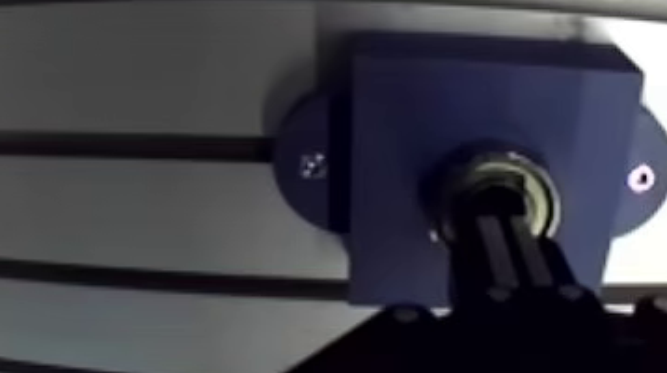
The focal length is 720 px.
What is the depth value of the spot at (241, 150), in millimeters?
217 millimeters, roughly.
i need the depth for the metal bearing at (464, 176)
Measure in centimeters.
The camera is 17.8 centimeters from the metal bearing at (464, 176).
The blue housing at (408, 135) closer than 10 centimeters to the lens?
no
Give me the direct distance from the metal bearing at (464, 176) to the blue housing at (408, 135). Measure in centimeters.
Straight line: 1.8 centimeters.
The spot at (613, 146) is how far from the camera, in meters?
The spot at (613, 146) sits about 0.177 meters away.
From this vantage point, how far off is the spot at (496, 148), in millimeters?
About 179 millimeters.
